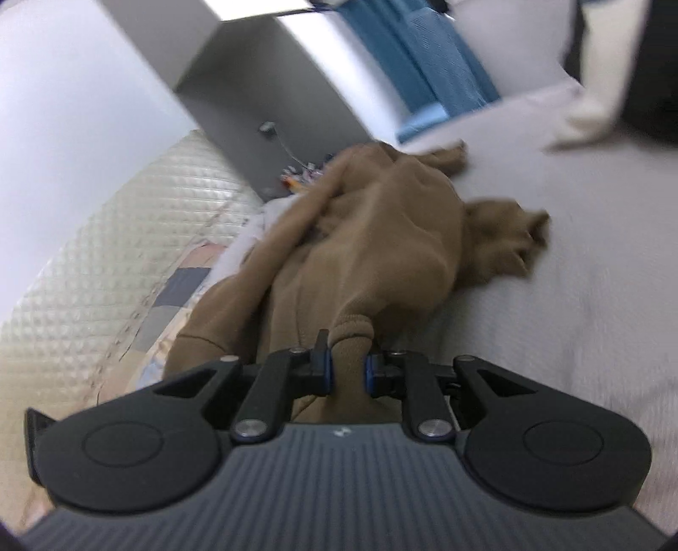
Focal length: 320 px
Input: From the camera, how far is the spot at pixel <401, 136>? Use m. Roughly is fine.
Output: 1.8 metres.
Input: From the camera, how far is the spot at pixel <481, 55>? Use m. Roughly is fine.
Output: 1.7 metres.
Input: If I'm looking through this camera, how far away is the spot at pixel <198, 180>? Use m. Roughly is fine.
Output: 1.2 metres.
Input: Which is nearer in depth, the spot at pixel <208, 185> or the spot at pixel <153, 233>?
Output: The spot at pixel <153, 233>.
Input: depth check: the spot at pixel <531, 396> vs the spot at pixel <587, 240>, which is farther
Output: The spot at pixel <587, 240>.
Input: how far is it the spot at pixel <531, 396> to the spot at pixel <587, 240>
Use m. Roughly is fine.
Output: 0.3 metres.
